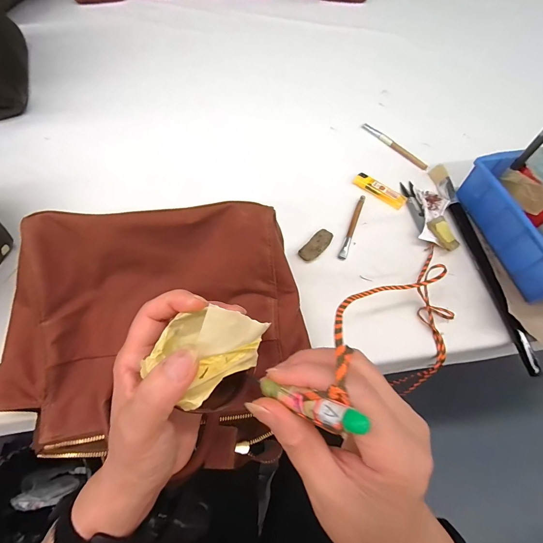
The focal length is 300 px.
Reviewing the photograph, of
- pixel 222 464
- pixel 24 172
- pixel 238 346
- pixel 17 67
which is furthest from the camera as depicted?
pixel 17 67

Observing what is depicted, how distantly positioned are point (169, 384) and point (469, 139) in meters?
0.597

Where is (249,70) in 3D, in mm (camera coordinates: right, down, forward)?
(-42, -396, 594)

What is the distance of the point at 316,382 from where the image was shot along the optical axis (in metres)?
0.148

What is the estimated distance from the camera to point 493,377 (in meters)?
1.303

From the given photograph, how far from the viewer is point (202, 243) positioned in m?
0.286

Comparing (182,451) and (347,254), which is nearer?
(182,451)

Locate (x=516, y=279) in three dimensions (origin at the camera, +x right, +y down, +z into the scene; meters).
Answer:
(0.299, 0.010, 0.369)

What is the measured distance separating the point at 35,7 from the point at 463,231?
0.961m

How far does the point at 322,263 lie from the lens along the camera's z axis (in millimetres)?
384

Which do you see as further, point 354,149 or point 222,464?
point 354,149

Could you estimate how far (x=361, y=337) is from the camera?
13.79 inches

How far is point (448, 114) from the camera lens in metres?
0.541

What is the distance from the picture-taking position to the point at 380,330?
1.152ft

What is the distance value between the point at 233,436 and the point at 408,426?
0.187 metres

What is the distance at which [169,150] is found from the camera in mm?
496

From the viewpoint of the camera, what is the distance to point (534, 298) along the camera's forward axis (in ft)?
1.159

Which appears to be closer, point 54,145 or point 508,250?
point 508,250

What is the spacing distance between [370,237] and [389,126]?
0.243 metres

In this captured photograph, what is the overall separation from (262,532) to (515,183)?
54.5 cm

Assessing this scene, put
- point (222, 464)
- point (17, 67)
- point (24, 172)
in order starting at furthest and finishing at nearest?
point (17, 67) → point (24, 172) → point (222, 464)

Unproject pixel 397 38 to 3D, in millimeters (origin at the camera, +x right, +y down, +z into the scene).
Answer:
(263, -487, 631)

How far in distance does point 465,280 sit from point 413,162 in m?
0.208
